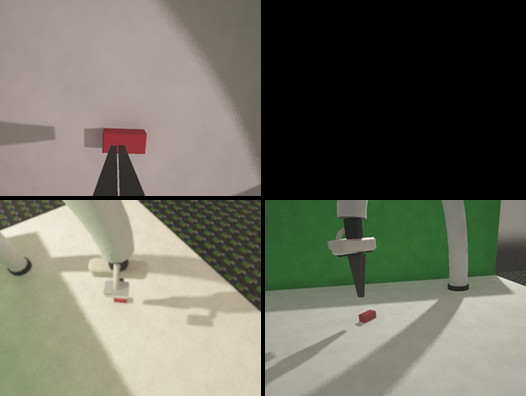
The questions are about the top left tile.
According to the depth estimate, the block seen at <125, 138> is 19.4 centimeters from the camera.
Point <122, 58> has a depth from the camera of 20.8 centimeters.
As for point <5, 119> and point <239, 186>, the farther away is point <239, 186>.
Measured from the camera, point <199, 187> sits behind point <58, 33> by 3.9 centimeters.
